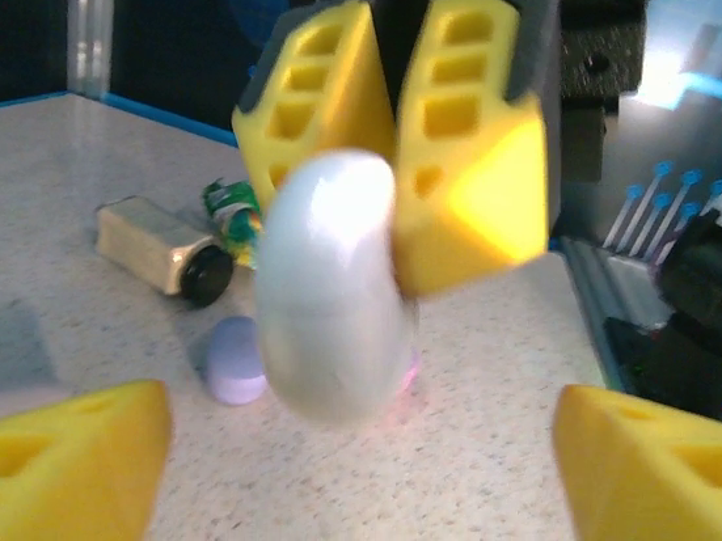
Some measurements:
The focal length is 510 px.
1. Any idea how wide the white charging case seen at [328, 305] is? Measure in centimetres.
2.2 cm
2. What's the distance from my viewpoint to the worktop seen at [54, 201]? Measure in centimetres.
45.0 cm
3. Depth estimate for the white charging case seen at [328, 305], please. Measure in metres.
0.073 m
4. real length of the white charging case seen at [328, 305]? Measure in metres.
0.043 m
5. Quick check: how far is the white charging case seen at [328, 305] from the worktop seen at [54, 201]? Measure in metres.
0.460 m
